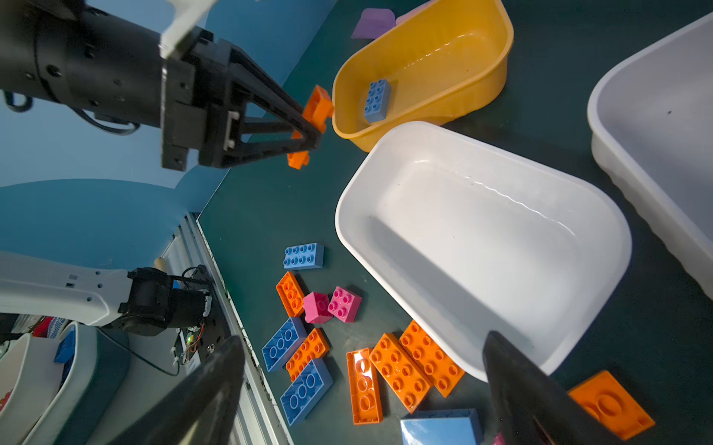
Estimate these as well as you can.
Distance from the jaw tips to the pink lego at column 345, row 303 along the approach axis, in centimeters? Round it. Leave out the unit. 16
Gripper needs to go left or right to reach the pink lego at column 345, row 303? left
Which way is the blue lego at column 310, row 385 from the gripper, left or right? left
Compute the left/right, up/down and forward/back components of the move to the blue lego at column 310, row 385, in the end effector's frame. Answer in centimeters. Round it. left: 6, down: 23, forward: 12
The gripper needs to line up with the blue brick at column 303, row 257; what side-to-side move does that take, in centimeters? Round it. left: 8
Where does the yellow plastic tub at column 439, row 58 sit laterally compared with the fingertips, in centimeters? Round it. right: 13
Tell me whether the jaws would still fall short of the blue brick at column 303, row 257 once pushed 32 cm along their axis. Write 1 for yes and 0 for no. 0
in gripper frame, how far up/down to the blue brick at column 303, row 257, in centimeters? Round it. down: 15
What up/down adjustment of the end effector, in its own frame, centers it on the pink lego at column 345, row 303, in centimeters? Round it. down: 15
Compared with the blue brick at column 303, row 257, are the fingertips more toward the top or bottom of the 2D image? bottom
